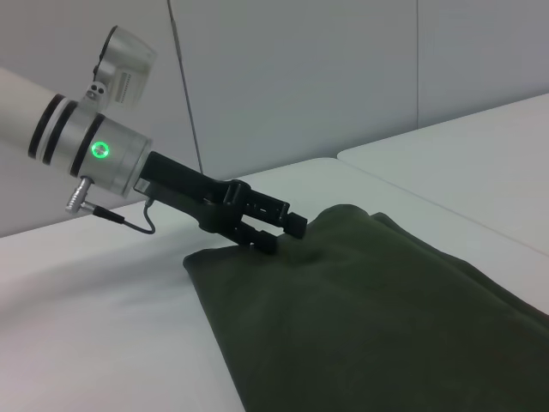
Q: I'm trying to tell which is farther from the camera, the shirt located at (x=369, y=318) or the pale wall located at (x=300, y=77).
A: the pale wall
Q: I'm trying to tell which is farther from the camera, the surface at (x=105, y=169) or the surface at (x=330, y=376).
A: the surface at (x=105, y=169)
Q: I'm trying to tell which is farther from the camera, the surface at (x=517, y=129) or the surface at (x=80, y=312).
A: the surface at (x=517, y=129)
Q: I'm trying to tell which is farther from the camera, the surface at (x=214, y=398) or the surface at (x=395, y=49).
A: the surface at (x=395, y=49)
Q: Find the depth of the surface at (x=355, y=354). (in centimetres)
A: 38.0 cm
